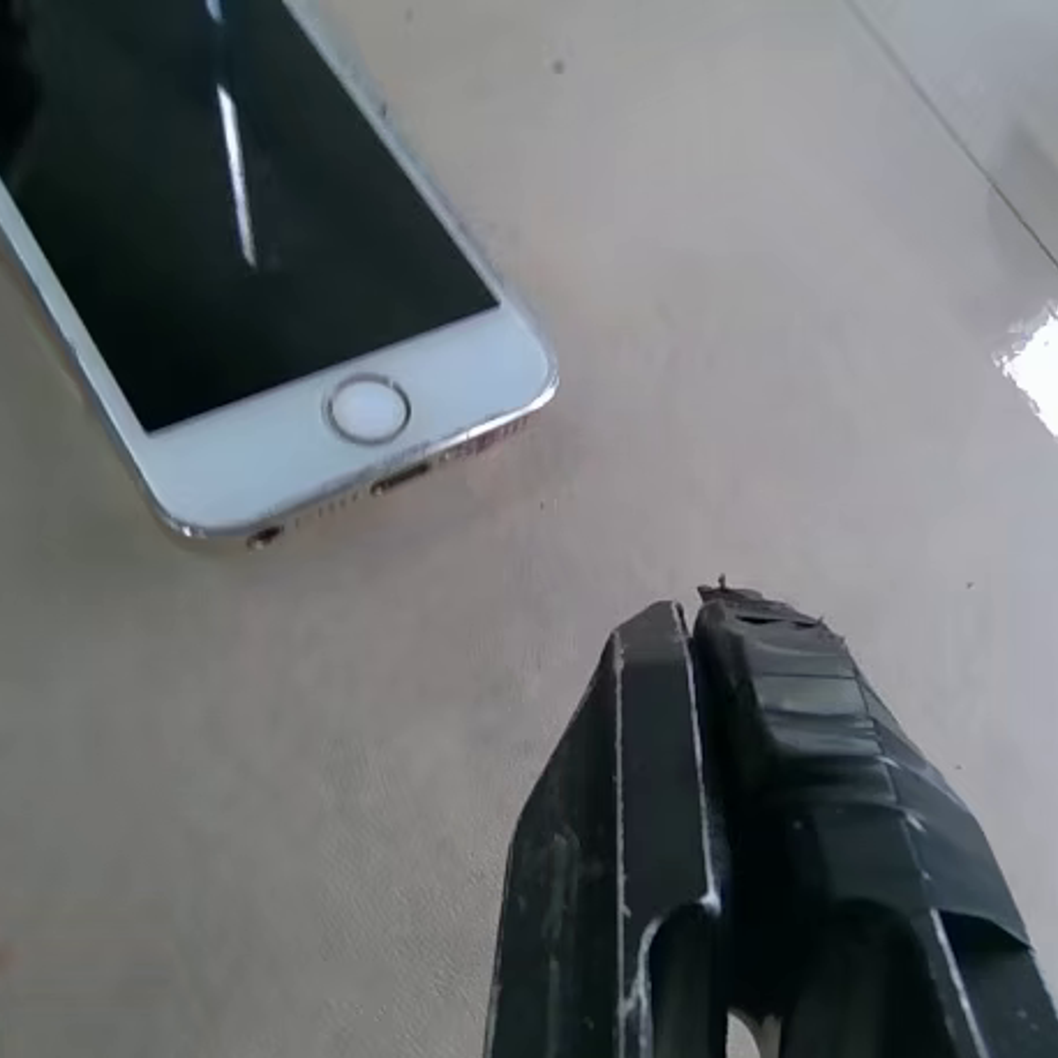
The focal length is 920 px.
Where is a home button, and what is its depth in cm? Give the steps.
Position in the image: (366, 410)
Edge pixels: (326, 410), (410, 410)
Size in pixels = 410 - 326 = 84 px
True size ≈ 1.1 cm
Distance = focal length * true size / size in pixels = 920 * 1.1 / 84 = 12.0 cm
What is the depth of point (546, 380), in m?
0.134
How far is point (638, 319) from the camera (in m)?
0.159
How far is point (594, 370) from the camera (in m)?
0.153
